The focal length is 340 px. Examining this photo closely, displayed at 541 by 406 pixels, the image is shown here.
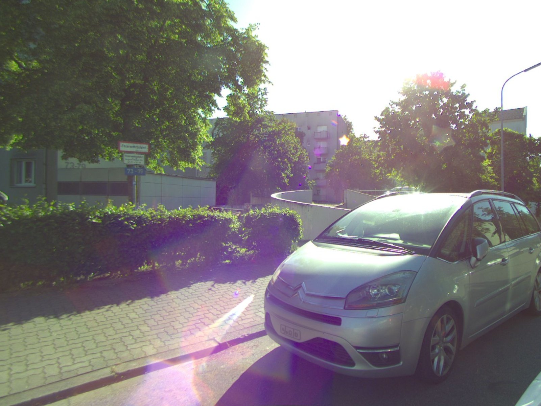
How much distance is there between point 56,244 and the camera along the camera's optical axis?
5.37m

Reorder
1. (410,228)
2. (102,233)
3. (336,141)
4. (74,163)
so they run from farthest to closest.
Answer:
1. (336,141)
2. (74,163)
3. (102,233)
4. (410,228)

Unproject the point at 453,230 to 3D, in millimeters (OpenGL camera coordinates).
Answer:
(1700, -243, -3035)

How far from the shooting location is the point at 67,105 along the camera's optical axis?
7747mm

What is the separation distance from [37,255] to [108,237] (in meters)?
0.96

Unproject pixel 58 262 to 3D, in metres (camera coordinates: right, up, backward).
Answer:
(-3.21, -0.86, -5.29)

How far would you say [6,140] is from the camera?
950 centimetres

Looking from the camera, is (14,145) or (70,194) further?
(70,194)

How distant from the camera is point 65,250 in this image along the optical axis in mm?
5414

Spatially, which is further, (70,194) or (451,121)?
(70,194)

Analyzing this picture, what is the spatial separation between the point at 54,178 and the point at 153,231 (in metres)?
12.0

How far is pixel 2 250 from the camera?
16.5 feet

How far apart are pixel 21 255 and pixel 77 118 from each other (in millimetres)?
3300

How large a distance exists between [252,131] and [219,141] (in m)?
2.92

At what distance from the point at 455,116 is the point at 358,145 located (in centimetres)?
3045

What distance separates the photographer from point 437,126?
14318 mm

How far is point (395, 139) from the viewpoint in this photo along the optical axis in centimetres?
1675

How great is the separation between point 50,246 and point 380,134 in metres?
13.0

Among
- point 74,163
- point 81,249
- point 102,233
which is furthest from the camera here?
point 74,163

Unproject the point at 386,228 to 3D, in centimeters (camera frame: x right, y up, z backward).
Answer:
(129, -27, -365)

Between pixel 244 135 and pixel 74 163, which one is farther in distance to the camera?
pixel 244 135

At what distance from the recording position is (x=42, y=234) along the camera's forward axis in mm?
5198

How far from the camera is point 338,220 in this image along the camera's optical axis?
4.24m
